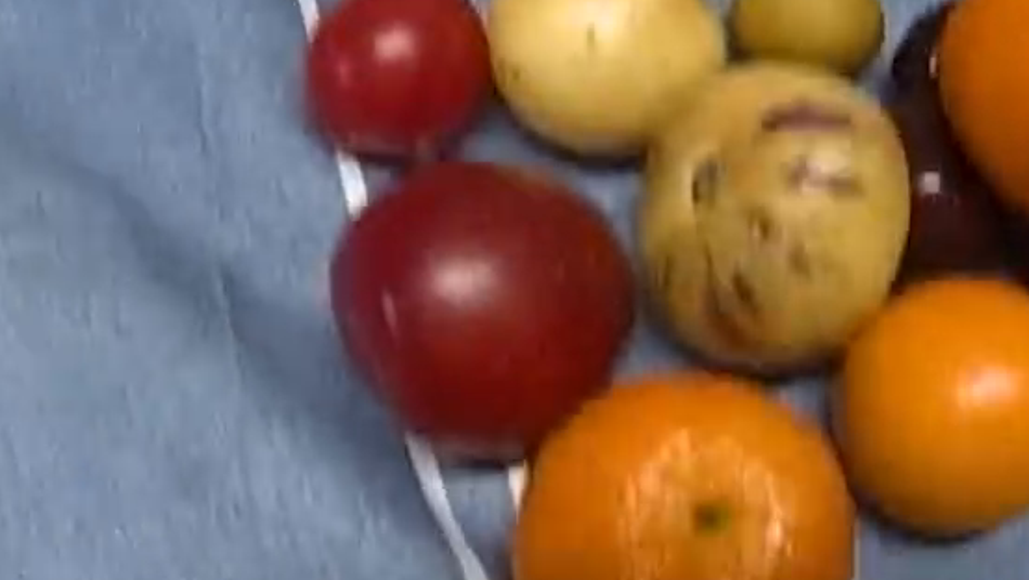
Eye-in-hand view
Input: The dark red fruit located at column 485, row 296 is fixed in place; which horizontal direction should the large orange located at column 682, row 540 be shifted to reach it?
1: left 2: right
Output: 1
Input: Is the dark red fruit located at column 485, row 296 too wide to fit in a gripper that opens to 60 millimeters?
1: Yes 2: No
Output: 2
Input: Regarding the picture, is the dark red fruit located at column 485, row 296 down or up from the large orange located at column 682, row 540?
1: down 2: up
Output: 2
